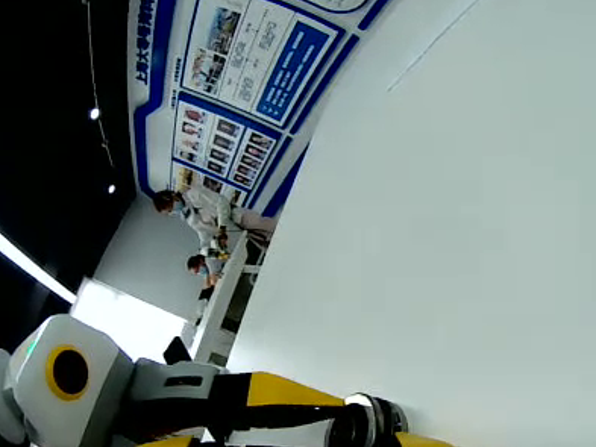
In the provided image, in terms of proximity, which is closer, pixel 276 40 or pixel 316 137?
pixel 316 137

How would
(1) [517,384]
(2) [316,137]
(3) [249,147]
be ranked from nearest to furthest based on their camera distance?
(1) [517,384] < (2) [316,137] < (3) [249,147]

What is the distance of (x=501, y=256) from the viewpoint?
114 millimetres

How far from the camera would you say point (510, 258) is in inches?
4.28

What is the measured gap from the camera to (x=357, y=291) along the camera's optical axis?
0.224 m

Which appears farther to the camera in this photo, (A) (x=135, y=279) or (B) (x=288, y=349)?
(A) (x=135, y=279)

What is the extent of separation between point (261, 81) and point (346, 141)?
2.220m

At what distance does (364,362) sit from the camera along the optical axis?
0.553ft

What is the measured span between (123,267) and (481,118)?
4.440 metres

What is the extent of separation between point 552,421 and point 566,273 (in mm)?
49

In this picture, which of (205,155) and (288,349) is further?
(205,155)

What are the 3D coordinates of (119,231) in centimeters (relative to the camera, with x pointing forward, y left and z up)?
(401.6, 249.7, -0.6)

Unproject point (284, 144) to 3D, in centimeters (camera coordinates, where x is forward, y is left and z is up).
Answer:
(297.7, 12.5, 75.2)

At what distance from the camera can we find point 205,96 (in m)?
2.658

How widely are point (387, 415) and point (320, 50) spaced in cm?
237.8

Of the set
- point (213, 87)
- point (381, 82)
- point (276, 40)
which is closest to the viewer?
point (381, 82)

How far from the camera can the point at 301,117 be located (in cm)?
265.6

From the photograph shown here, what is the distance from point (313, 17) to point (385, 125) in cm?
199.3

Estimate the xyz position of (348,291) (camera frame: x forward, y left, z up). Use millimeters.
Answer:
(239, -38, -51)

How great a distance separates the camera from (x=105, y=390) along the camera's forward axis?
0.129 m

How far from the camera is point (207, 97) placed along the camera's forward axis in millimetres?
2670

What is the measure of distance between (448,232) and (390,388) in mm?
86

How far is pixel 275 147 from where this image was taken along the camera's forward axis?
304.8 centimetres
